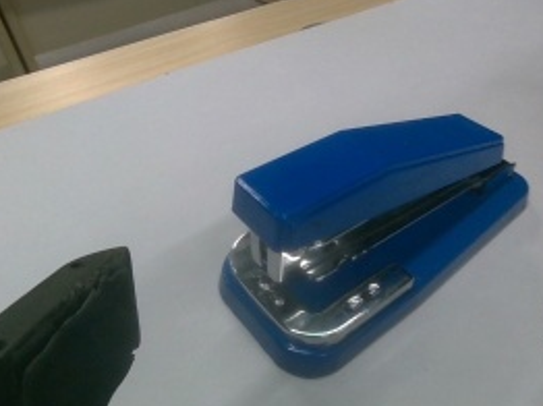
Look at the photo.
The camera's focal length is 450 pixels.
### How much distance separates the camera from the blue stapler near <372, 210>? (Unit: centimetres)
It's roughly 13.6 centimetres from the lens.

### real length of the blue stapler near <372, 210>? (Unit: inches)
Estimated 4.5 inches.

